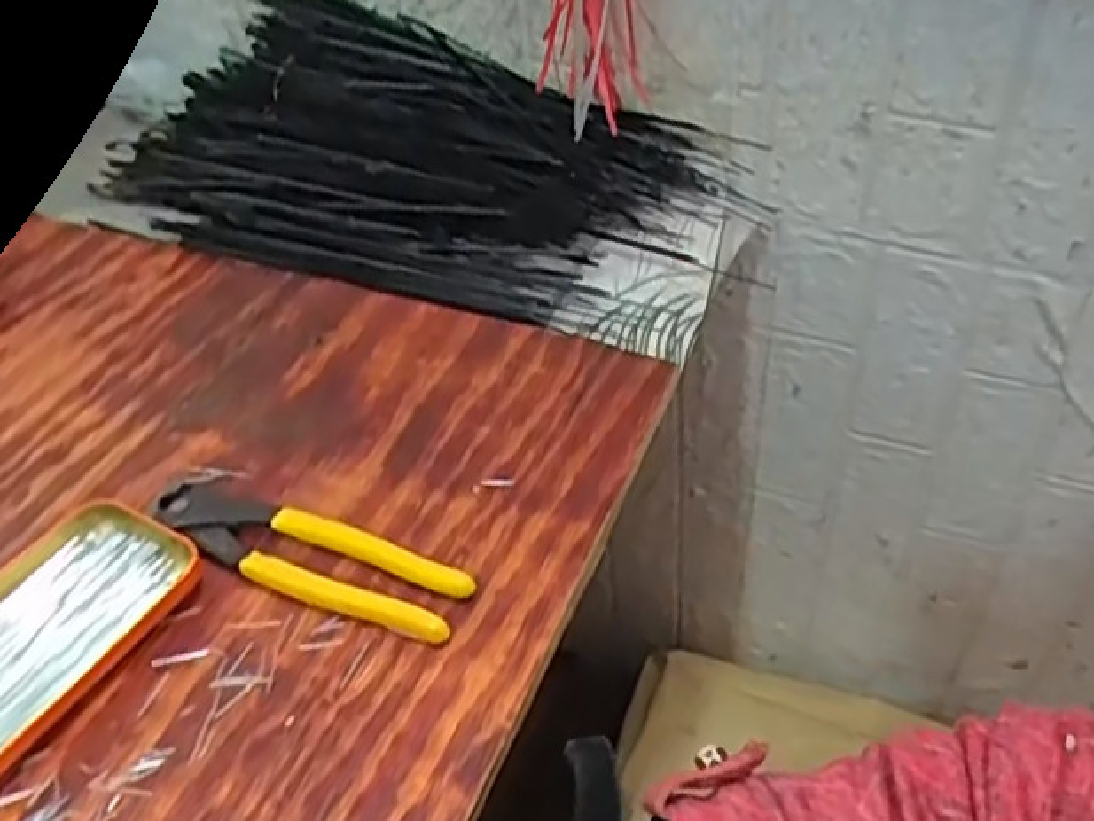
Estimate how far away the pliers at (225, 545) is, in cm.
48.8
